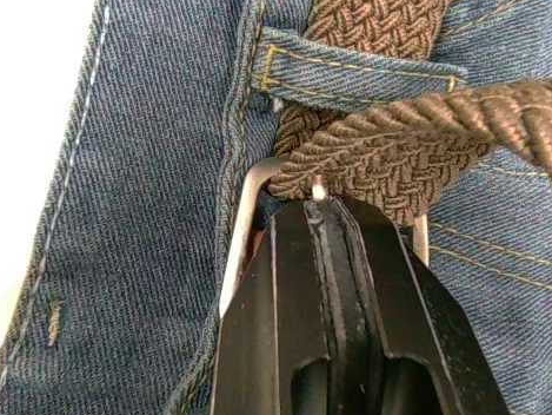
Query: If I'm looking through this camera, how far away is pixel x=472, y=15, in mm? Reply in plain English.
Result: Relative to the camera, pixel x=472, y=15 sits at a depth of 104 millimetres.
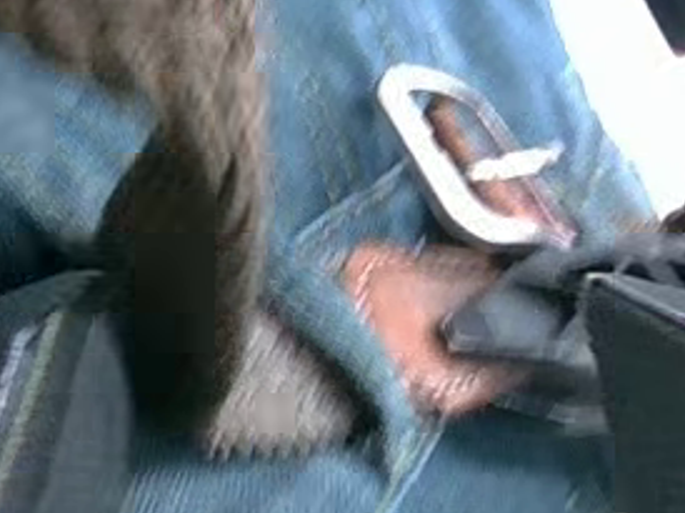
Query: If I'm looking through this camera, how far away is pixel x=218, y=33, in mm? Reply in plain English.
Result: Relative to the camera, pixel x=218, y=33 sits at a depth of 73 millimetres.
